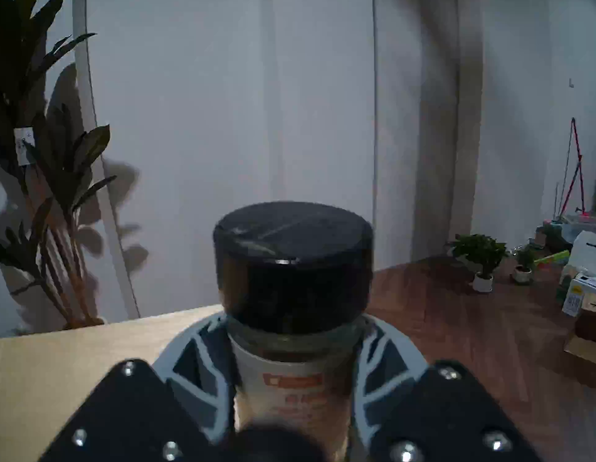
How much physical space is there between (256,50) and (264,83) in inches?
6.11

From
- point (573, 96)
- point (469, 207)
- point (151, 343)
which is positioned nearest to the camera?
point (151, 343)

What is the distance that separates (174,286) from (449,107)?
1.996 meters

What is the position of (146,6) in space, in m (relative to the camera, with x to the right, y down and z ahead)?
(-0.662, -0.986, 1.142)

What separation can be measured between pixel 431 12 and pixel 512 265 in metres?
1.738

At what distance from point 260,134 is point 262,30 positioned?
0.491 metres

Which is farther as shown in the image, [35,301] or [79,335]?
[35,301]

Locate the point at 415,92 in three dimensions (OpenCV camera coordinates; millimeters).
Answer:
(715, -837, 1738)

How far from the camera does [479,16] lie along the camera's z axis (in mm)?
1540

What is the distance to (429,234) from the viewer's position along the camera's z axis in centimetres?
209.4

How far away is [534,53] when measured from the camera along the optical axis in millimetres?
1756

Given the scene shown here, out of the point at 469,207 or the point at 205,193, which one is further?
the point at 469,207

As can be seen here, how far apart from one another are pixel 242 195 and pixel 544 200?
2815mm

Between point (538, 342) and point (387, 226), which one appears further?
point (387, 226)

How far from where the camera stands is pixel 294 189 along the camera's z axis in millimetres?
1435

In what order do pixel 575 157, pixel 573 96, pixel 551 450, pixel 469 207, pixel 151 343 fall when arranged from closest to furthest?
pixel 151 343
pixel 551 450
pixel 469 207
pixel 573 96
pixel 575 157

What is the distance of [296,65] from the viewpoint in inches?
50.05

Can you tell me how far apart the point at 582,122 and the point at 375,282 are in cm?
288.5

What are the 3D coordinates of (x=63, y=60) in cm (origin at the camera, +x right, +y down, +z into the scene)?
(-88.1, -63.7, 94.5)

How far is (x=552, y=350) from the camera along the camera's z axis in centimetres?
116.6

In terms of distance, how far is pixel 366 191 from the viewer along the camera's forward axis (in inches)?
62.30

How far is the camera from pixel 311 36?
4.116 feet

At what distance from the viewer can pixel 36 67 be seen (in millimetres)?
881
